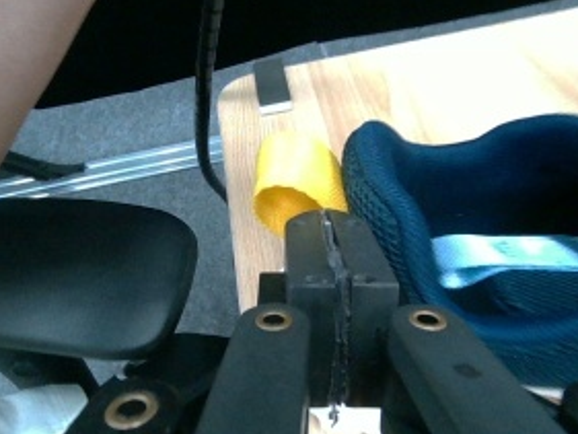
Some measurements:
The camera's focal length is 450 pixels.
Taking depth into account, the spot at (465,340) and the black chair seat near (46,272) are 0.236 meters apart.
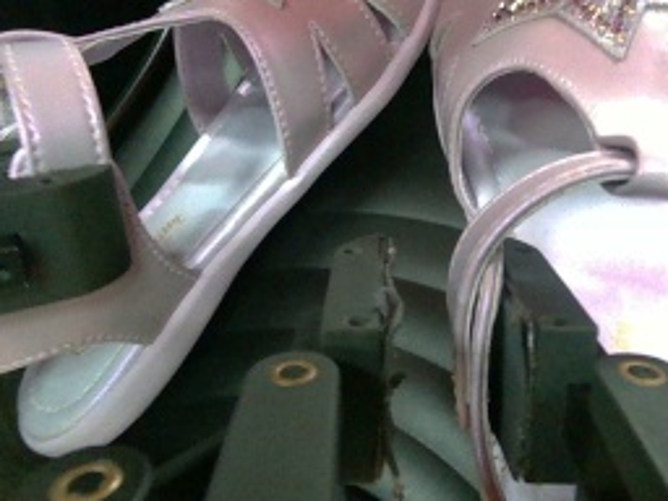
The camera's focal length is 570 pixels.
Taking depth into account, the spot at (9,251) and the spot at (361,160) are 0.102 meters apart.
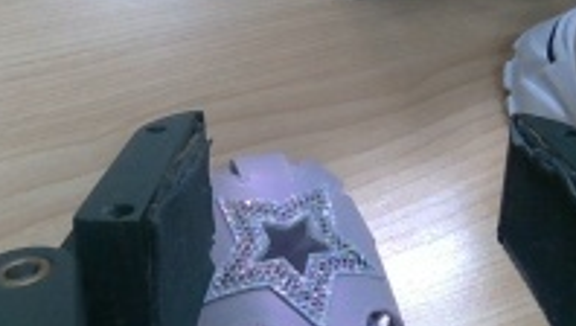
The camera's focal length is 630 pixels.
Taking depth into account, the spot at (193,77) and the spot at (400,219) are 0.100 meters apart.
